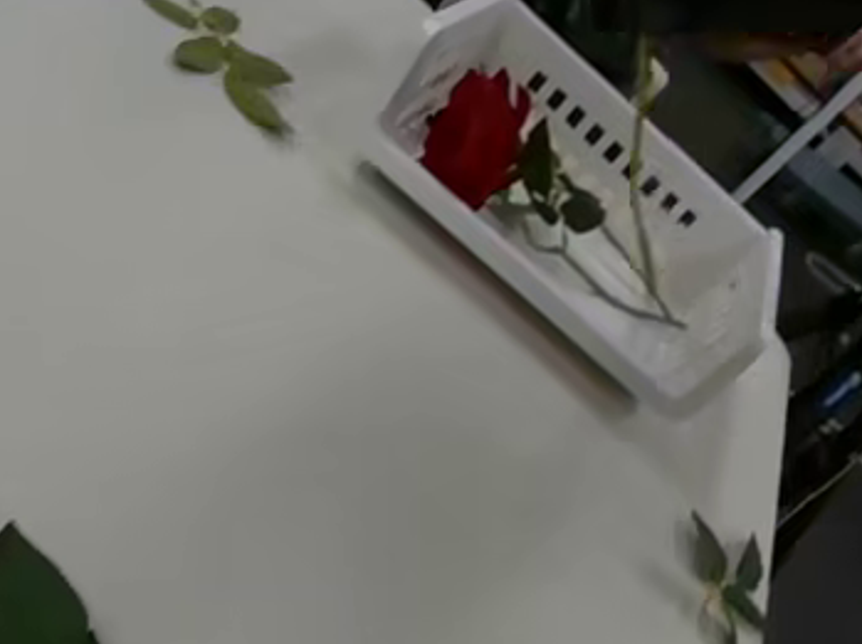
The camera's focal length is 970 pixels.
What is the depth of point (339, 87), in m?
0.831
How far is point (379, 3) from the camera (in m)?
0.996
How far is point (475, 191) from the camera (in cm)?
76.4
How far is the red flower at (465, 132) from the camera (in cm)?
79.0
